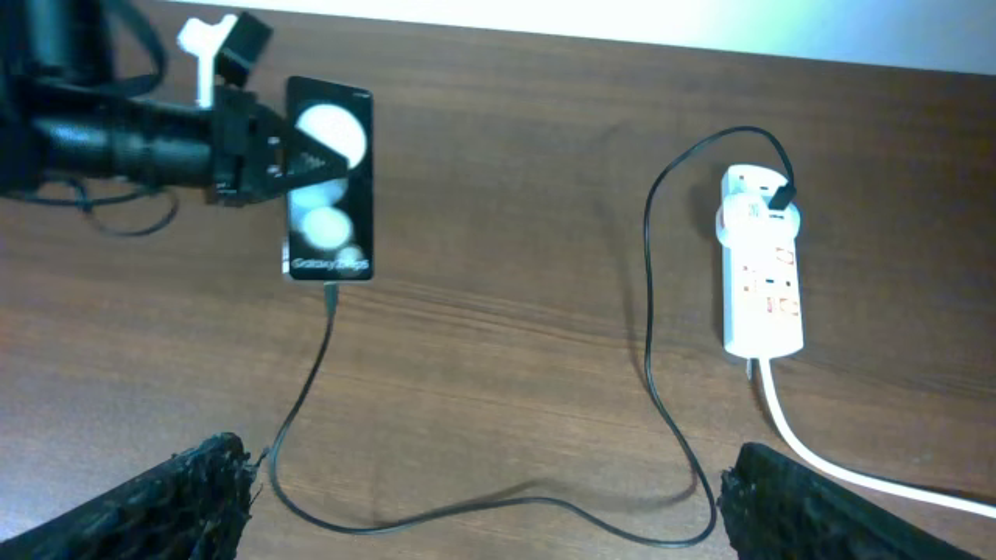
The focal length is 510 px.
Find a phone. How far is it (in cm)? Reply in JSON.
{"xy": [330, 108], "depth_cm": 40.8}
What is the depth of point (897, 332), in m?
0.48
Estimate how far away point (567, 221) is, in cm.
54.4
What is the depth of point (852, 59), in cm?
63.5
